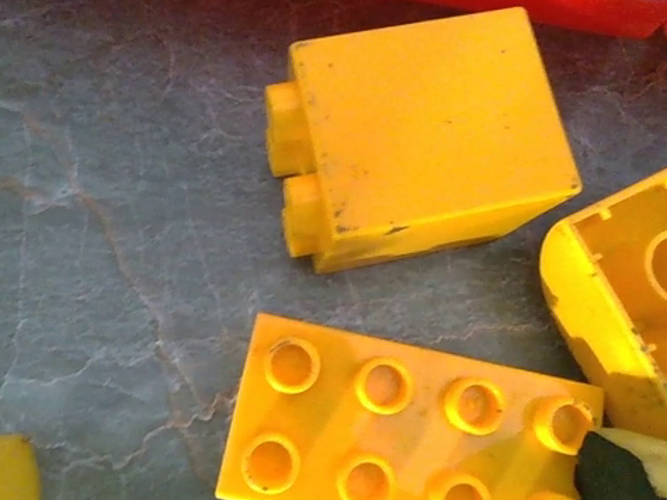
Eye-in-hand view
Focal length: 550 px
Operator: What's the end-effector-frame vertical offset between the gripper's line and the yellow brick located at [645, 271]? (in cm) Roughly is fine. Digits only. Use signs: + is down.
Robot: -3
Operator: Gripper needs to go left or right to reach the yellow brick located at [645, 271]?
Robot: right
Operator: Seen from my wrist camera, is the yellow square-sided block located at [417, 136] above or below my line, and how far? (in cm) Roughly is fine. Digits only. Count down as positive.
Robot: -5
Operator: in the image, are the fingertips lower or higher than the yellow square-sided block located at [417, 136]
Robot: lower
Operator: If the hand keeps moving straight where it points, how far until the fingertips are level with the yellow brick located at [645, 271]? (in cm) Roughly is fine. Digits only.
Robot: 1
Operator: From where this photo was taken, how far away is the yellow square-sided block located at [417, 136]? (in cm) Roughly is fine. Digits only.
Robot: 8
